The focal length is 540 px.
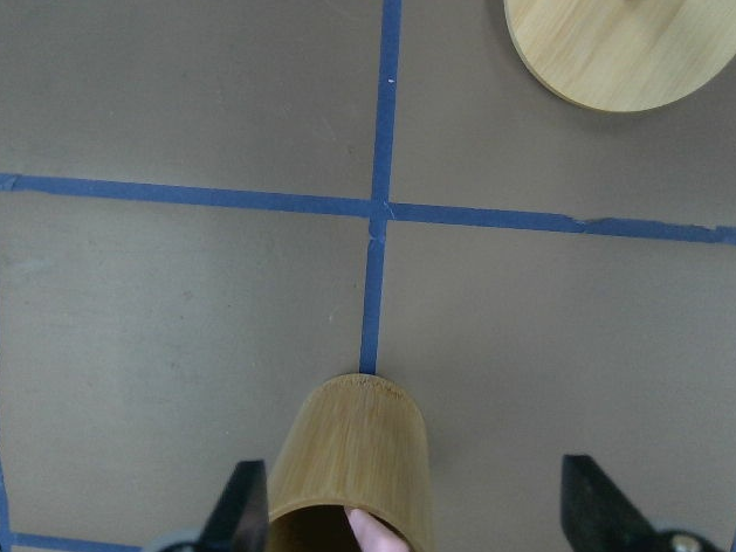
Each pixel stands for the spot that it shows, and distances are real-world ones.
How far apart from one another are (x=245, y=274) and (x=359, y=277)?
68 millimetres

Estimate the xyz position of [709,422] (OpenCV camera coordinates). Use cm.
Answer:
(20.3, 8.7, 32.0)

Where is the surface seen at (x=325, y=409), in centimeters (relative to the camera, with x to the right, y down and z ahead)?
(-2.2, 7.0, 28.4)

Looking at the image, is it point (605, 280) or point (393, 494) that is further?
point (605, 280)

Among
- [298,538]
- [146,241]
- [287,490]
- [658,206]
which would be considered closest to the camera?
[287,490]

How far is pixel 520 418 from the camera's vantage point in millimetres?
328

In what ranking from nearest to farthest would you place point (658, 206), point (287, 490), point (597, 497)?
point (597, 497) < point (287, 490) < point (658, 206)

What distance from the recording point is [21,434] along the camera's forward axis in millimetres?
354

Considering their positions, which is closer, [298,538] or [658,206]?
[298,538]

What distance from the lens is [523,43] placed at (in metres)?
0.281

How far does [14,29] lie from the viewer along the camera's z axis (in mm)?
305

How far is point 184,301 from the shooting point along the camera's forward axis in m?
0.328

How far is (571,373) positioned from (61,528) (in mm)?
350

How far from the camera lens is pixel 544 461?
0.332m

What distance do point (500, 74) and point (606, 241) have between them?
0.360 ft

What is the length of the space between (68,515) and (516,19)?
412mm

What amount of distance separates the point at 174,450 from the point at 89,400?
63mm

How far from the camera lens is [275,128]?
30.5cm

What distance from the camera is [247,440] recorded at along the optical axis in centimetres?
34.3

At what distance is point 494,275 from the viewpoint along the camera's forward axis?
0.312m

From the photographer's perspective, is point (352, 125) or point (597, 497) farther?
point (352, 125)

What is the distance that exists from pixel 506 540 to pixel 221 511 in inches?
11.08

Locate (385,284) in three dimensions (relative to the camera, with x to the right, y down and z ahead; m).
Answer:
(0.010, 0.005, 0.318)
